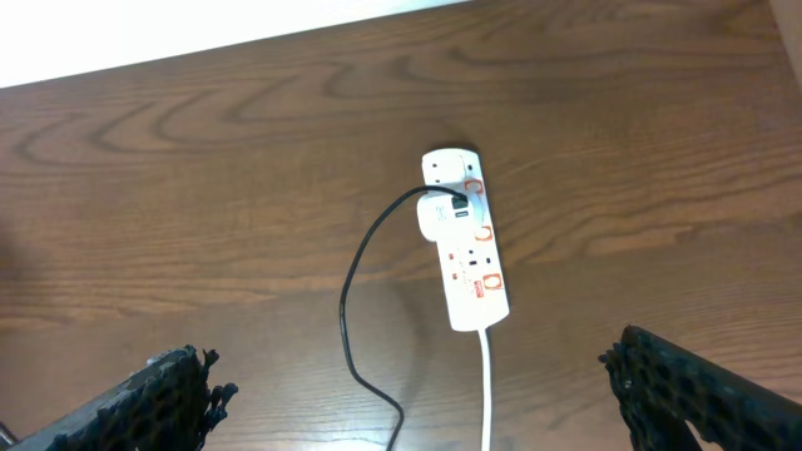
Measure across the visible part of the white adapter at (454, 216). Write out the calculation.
Physical size ≈ 20.7 cm
Opposite edges: (441, 149), (477, 329)
Size in pixels = √((477 - 441)² + (329 - 149)²) = 184 px
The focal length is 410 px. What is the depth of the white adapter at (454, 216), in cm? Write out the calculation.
Distance = focal length · physical size / size in pixels = 410 · 20.7 / 184 = 46.1 cm
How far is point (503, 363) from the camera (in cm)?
45.6
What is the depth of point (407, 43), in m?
0.536
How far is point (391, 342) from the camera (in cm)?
47.1
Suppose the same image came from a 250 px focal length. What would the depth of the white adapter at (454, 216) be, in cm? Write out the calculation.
Distance = focal length · physical size / size in pixels = 250 · 20.7 / 184 = 28.1 cm
